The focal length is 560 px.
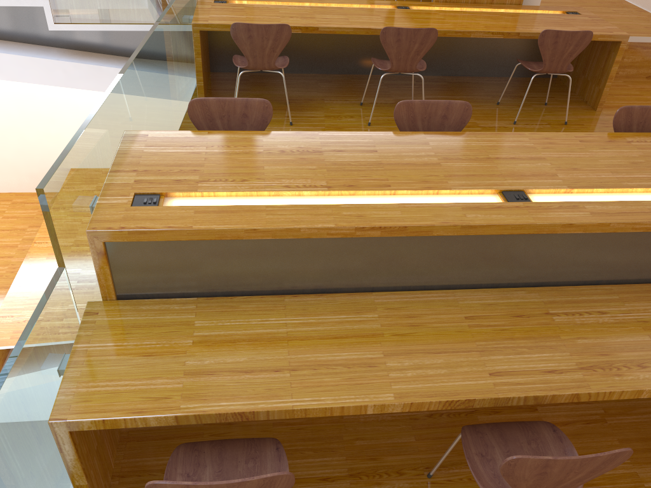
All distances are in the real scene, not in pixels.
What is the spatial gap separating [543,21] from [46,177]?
12.8 ft

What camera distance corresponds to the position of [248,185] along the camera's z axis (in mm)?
2167

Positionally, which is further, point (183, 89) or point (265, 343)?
point (183, 89)

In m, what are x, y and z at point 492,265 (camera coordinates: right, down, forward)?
(0.65, 0.08, 2.19)

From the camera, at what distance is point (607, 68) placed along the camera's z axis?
14.4 ft

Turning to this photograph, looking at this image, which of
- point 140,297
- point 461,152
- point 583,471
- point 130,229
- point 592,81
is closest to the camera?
point 583,471

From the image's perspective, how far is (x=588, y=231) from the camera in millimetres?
2128

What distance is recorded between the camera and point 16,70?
14.6 feet

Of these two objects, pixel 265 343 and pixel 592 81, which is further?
pixel 592 81

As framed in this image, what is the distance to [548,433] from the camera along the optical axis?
78.0 inches

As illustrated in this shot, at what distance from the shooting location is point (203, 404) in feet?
5.68

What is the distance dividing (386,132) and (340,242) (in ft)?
2.63

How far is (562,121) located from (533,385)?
120 inches

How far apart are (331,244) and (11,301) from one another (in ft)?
19.6

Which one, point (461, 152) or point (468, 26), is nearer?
point (461, 152)

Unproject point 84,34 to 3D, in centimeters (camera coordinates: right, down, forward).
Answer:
(-198, -172, 464)

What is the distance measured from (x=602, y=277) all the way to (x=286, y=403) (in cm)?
141

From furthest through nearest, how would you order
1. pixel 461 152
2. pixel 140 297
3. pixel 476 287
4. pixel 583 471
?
pixel 461 152, pixel 476 287, pixel 140 297, pixel 583 471

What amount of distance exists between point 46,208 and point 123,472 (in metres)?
1.06

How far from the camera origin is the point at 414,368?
6.21 ft

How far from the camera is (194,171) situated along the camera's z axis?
223cm

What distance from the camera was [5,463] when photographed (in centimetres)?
158

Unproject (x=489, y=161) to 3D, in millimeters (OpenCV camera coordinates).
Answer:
(709, -356, 2440)
